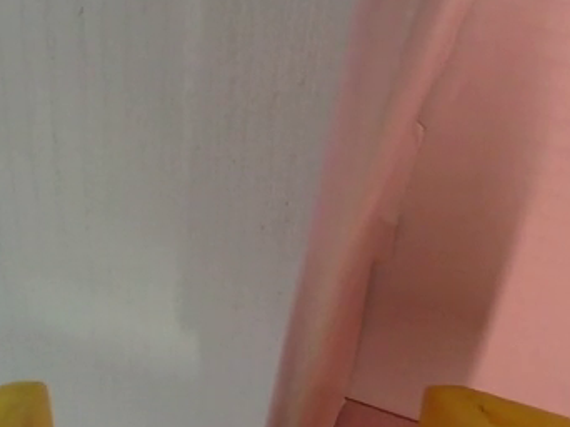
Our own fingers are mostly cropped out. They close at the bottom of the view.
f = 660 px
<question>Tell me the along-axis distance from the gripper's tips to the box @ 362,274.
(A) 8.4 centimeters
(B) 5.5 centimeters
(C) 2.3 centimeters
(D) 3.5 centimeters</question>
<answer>C</answer>
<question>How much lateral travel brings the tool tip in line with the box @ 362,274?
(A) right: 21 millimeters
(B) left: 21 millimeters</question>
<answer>A</answer>
